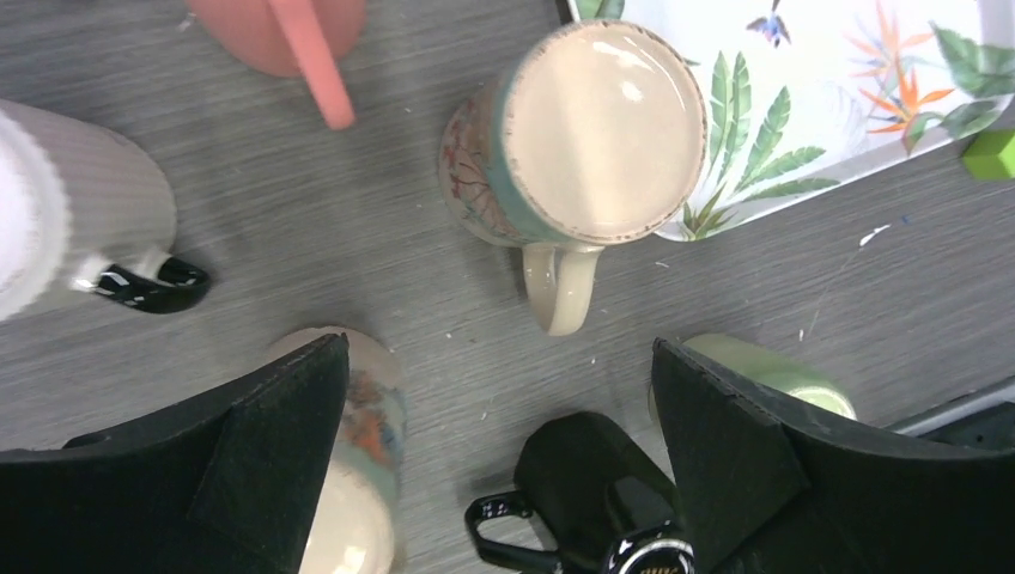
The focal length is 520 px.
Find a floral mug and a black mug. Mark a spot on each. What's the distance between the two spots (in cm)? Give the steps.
Floral mug: pixel (600, 133), depth ≈ 17.1 cm
Black mug: pixel (576, 480), depth ≈ 27.7 cm
Offset across the image ≈ 15.4 cm
Depth offset = 27.7 − 17.1 = 10.6 cm
Straight-line distance = √(offset across the image² + depth offset²) = √(15.4² + 10.6²) = 18.7 cm
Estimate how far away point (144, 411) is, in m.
0.280
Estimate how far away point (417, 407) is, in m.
0.313
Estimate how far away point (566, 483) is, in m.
0.280
